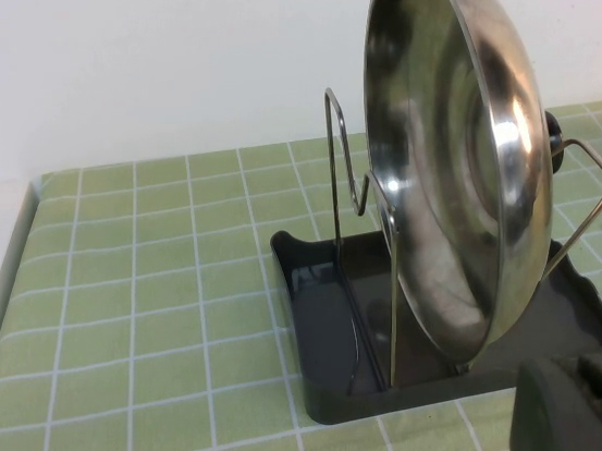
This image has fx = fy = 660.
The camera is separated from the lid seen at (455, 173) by 399mm.
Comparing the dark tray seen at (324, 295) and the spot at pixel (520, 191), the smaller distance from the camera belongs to the spot at pixel (520, 191).
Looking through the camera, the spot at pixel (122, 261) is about 494mm away.
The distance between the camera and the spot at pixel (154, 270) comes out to 485mm.
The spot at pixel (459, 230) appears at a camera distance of 398mm.
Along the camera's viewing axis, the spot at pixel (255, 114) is 594mm out.
